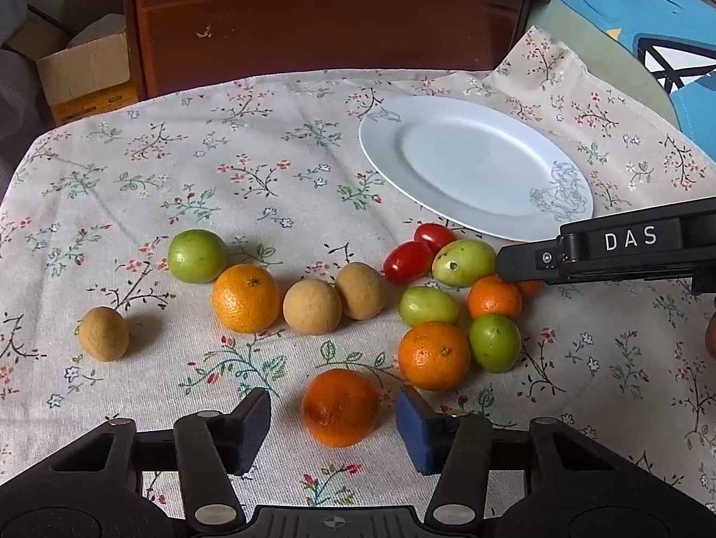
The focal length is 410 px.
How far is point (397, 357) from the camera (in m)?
0.197
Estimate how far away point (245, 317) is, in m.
0.185
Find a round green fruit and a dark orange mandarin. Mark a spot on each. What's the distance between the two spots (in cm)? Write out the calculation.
Round green fruit: pixel (196, 255), depth ≈ 20.0 cm
Dark orange mandarin: pixel (341, 407), depth ≈ 15.4 cm
Offset in the image plane ≈ 9.8 cm
Depth offset = 20.0 - 15.4 = 4.6 cm
Straight-line distance = √(offset in the image plane² + depth offset²) = √(9.8² + 4.6²) = 10.8 cm
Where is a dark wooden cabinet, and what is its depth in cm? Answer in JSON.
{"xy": [325, 19], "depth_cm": 33.7}
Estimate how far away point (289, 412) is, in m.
0.176
